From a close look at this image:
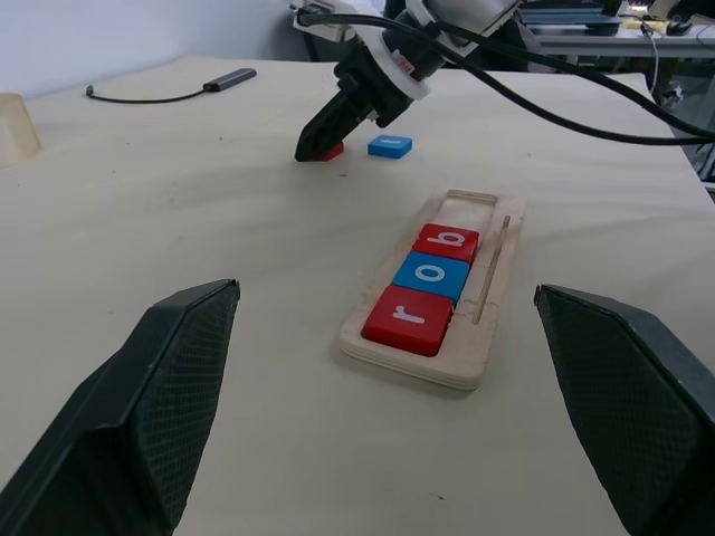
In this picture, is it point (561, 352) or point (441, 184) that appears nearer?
point (561, 352)

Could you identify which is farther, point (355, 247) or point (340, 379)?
point (355, 247)

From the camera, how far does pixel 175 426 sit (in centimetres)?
6.8

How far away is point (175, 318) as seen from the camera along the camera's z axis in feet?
0.236

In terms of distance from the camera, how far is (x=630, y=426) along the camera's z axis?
69 mm

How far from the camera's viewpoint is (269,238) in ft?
0.972

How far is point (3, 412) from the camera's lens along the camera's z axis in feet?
0.624

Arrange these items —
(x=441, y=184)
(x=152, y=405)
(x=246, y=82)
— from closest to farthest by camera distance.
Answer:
(x=152, y=405) < (x=441, y=184) < (x=246, y=82)

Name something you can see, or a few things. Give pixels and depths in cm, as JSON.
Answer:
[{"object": "blue tile", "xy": [388, 145], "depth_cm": 40.6}]

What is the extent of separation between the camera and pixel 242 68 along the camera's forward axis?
72.5 cm

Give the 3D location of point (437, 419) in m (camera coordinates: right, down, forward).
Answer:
(0.032, 0.060, 0.176)

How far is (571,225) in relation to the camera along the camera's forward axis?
0.307 metres

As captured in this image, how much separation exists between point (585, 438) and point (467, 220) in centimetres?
23.7

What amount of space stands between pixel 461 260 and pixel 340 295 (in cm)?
7.1

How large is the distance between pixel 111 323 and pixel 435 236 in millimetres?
189

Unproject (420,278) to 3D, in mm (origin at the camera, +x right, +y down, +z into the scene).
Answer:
(33, 4, 234)

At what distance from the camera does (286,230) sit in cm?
30.4

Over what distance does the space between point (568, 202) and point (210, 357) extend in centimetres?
32.1
